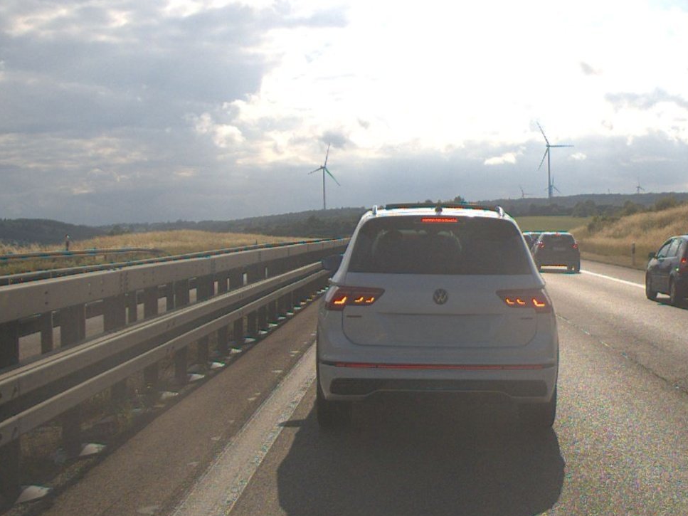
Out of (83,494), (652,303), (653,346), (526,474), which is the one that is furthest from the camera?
(652,303)

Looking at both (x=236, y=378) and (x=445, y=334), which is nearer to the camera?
(x=445, y=334)

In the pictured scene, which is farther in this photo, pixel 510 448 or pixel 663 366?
pixel 663 366

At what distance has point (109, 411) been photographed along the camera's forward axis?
416 inches

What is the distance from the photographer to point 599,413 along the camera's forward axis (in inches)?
371

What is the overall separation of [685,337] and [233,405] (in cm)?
841

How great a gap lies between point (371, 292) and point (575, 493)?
2058mm

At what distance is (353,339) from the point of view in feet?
26.2

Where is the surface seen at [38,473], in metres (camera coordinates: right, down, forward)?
(-2.01, 1.36, 7.83)

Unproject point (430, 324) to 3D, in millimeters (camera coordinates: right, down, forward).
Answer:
(592, 439, 7893)

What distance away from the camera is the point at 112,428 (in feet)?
31.5

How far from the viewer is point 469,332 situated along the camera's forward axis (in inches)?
312

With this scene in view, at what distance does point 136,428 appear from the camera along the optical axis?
30.5ft

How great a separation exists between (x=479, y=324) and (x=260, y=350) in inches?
286

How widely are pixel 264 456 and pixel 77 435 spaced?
5.16ft

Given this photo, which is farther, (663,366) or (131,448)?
(663,366)

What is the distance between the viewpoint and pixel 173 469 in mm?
7196

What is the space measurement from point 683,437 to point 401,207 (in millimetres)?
2631

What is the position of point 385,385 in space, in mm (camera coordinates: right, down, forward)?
(300, 856, 8124)

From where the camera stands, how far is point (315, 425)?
29.3 feet

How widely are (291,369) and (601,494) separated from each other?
6048 mm

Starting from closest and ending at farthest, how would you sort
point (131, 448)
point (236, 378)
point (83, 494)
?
point (83, 494)
point (131, 448)
point (236, 378)

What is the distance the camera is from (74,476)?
25.5 ft
